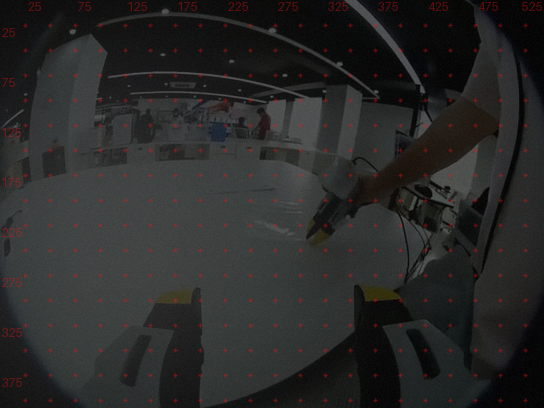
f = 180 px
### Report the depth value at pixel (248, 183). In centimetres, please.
Depth: 77.9 centimeters.

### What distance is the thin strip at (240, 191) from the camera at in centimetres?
About 67.7 centimeters from the camera.

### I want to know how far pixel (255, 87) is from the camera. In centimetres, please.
544.6 centimeters, roughly.

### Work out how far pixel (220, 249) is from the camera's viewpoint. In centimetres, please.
Approximately 35.3 centimeters.

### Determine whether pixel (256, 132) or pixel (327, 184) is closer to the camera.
It looks like pixel (327, 184) is nearer.

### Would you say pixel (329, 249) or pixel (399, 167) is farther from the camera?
Pixel (329, 249) is further away.

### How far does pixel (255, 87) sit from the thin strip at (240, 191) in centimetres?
Somewhere around 629.0 centimeters.

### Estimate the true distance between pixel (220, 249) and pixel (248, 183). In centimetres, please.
They're about 46.2 centimeters apart.

